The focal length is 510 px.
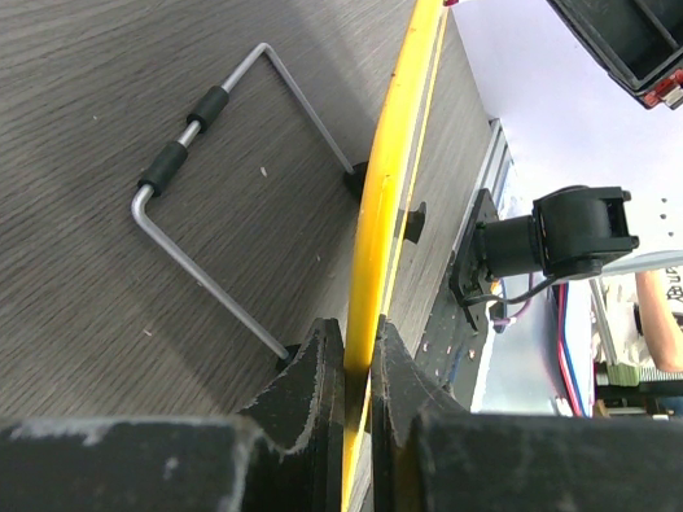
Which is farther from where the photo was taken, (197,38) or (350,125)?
(350,125)

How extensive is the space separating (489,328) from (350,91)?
31.1cm

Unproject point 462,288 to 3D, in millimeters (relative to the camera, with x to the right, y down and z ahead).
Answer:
(117, 31, 486)

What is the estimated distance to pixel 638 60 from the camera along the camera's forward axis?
0.792 feet

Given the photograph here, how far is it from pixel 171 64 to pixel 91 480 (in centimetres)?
23.9

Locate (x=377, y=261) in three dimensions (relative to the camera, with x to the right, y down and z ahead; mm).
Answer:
(7, 1, 94)

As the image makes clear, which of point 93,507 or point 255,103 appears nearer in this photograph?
point 93,507

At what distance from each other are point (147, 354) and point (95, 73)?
0.112m

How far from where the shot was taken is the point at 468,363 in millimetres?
480

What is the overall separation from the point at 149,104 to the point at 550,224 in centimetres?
39.4

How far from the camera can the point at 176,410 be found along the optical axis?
205 mm

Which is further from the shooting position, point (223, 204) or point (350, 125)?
point (350, 125)

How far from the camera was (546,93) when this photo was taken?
2.416 feet

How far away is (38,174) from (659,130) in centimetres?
79.4

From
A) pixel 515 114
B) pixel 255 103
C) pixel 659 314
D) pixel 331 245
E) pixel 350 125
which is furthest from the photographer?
pixel 659 314

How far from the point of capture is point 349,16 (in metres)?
0.407

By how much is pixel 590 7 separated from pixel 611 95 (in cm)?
55.4

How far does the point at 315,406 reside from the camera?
0.083 metres

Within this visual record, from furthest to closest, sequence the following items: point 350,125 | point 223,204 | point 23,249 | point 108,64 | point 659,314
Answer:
point 659,314 → point 350,125 → point 223,204 → point 108,64 → point 23,249

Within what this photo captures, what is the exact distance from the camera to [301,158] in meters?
0.313

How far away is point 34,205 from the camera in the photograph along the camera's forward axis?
0.572 ft

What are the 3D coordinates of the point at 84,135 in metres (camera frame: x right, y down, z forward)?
(-0.096, -0.045, 0.195)

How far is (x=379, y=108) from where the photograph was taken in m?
0.424
